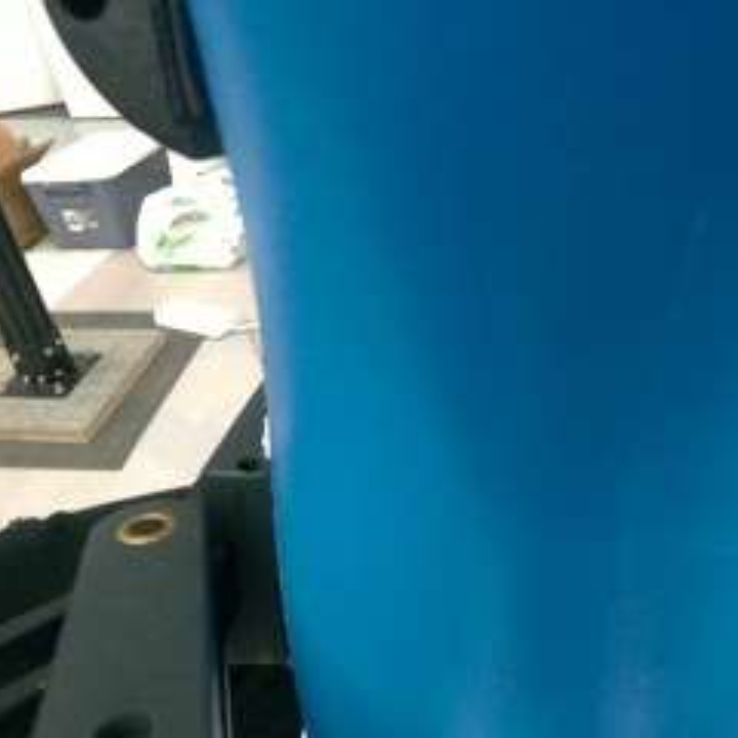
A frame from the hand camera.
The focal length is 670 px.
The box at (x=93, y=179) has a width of 0.425 meters.
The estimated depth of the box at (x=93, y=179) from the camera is 2.055 meters.
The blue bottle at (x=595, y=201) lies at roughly 0.041 meters from the camera.
